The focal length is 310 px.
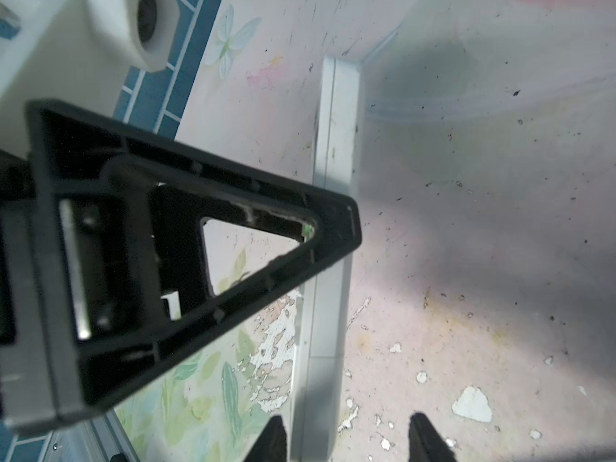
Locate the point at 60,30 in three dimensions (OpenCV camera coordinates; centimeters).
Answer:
(-6.7, -5.1, 9.8)

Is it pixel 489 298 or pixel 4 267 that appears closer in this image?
pixel 4 267

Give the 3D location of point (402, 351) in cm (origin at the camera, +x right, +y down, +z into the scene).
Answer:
(6.4, 7.5, 19.7)

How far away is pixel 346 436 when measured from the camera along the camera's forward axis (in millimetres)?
208

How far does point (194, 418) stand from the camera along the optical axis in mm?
322

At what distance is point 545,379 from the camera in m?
0.14

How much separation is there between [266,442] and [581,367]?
158mm

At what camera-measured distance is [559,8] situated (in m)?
0.18

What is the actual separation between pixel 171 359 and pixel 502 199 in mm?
188

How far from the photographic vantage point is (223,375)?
1.005 feet

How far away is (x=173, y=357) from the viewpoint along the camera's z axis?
3.31 inches

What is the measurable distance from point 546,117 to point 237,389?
1.022 ft

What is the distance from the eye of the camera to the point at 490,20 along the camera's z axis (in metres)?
0.21

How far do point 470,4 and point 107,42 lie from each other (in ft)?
0.78

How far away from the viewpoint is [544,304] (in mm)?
152

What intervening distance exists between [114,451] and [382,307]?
0.41 m

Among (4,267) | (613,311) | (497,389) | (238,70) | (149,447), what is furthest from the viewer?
(238,70)

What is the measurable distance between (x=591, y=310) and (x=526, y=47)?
15.6 cm

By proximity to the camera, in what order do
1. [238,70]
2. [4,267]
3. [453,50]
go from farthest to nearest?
[238,70]
[453,50]
[4,267]

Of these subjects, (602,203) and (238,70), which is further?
(238,70)

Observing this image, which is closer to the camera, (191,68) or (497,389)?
(497,389)

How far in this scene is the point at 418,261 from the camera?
0.20 metres

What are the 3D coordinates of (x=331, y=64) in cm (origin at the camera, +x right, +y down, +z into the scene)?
(1.0, -6.2, 12.8)
